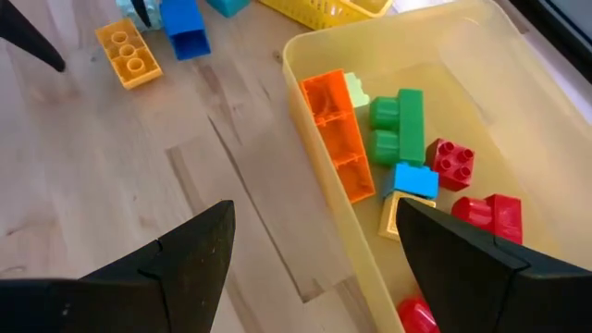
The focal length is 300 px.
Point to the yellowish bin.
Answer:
[319, 176]

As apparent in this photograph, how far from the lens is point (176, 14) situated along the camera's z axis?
0.255 meters

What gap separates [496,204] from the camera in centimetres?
21.7

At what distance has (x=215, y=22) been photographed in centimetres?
29.5

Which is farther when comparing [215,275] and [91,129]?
[91,129]

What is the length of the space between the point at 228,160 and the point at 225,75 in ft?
0.274

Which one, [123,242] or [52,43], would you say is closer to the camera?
[123,242]

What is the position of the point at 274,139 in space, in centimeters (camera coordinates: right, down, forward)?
(-1.8, -2.3, 25.6)

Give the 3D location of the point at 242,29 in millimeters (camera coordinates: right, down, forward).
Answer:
(-52, -135, 295)

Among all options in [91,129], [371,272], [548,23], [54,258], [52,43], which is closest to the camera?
[371,272]

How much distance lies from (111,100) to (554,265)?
29.7cm

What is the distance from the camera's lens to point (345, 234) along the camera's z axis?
216 millimetres

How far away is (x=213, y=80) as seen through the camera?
272 millimetres

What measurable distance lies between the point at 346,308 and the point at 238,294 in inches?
3.05

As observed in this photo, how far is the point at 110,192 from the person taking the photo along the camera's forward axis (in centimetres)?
22.9

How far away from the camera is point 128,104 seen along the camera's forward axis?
0.256 metres

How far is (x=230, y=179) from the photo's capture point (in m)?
0.240

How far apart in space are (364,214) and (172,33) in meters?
0.215
